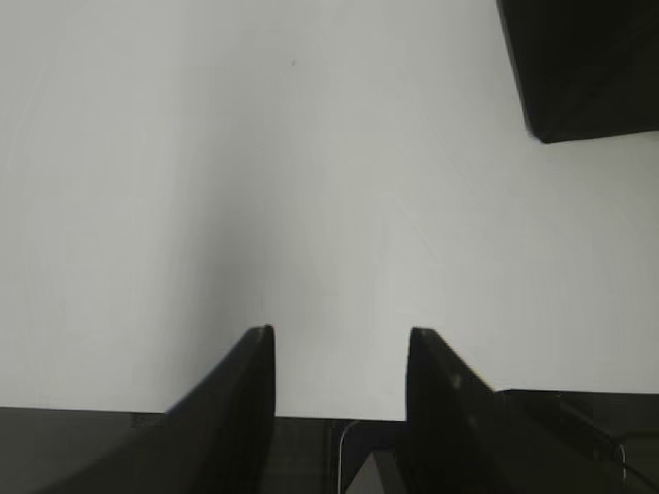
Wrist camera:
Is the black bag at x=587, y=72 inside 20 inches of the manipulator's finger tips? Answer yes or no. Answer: Yes.
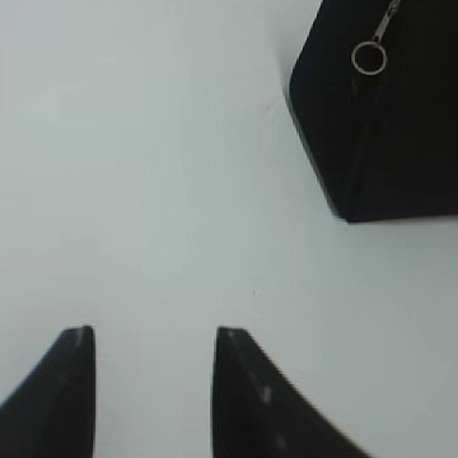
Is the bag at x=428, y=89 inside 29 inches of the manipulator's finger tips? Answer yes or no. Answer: Yes.
